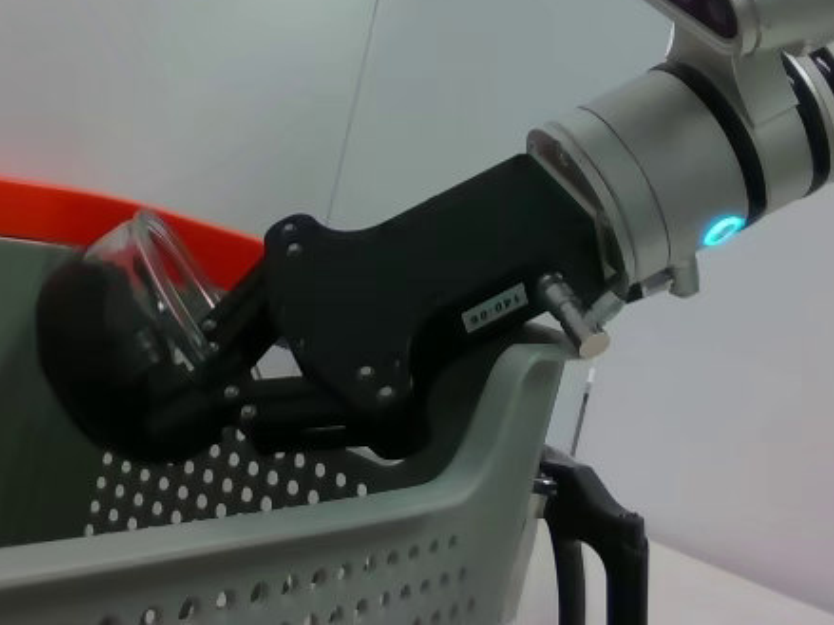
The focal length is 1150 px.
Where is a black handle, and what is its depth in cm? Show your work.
Position in the image: (584, 511)
Edge pixels: (551, 538), (644, 534)
Span in the image = sqrt((644 - 551)^2 + (538 - 534)^2) = 93 px
Actual span: about 4.1 cm
Distance = focal length * actual span / span in the image = 1150 * 4.1 / 93 = 50.7 cm
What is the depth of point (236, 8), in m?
0.554
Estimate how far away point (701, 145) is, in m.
0.321
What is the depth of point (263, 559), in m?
0.235
